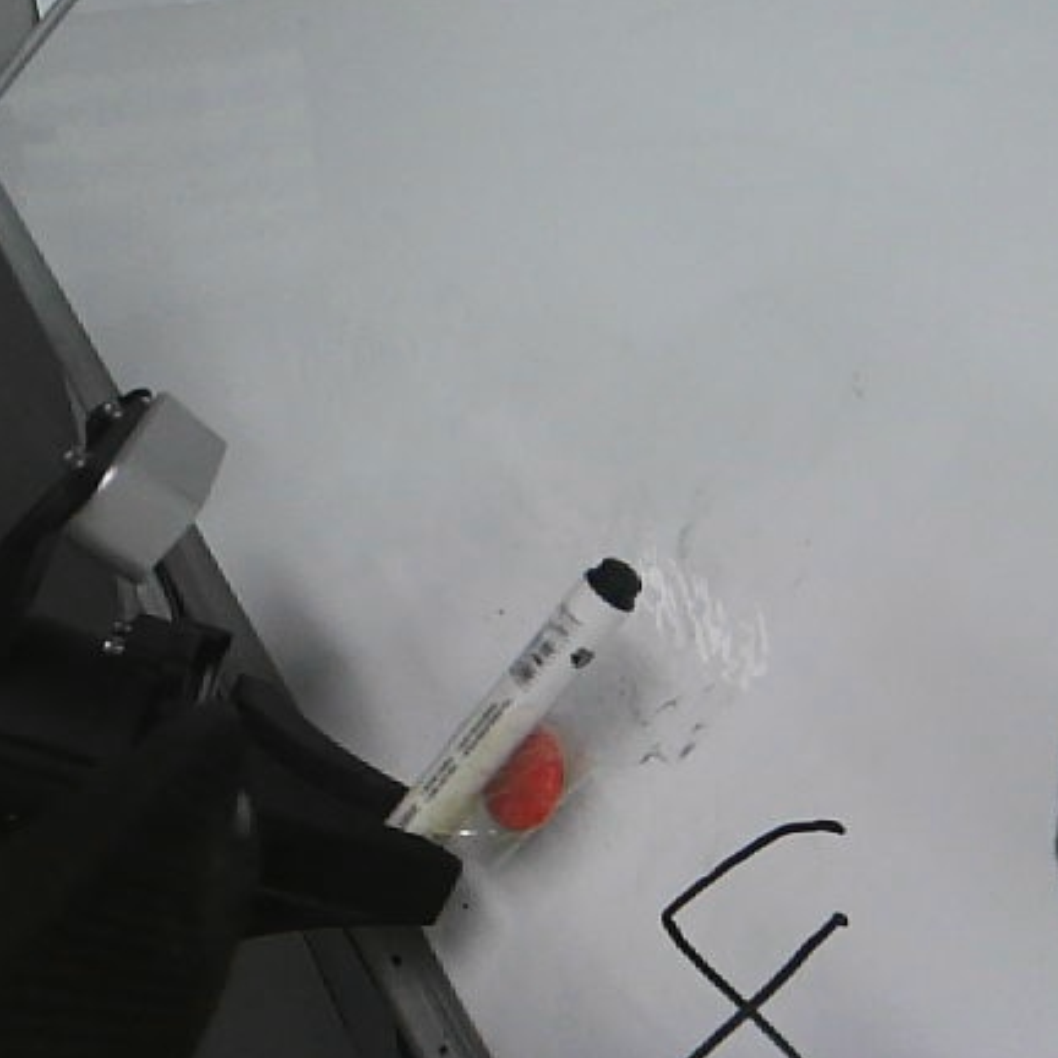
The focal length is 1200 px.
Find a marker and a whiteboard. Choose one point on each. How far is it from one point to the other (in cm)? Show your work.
Marker: at (598, 601), depth: about 33.6 cm
Whiteboard: at (926, 273), depth: about 36.3 cm
Offset in the image plane: about 13.7 cm
Depth offset = 36.3 - 33.6 = 2.7 cm
Distance = sqrt(offset in the image plane^2 + depth offset^2) = sqrt(13.7^2 + 2.7^2) = 14.0 cm
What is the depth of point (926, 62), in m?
0.389
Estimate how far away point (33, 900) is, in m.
0.077
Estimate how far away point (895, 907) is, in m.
0.300
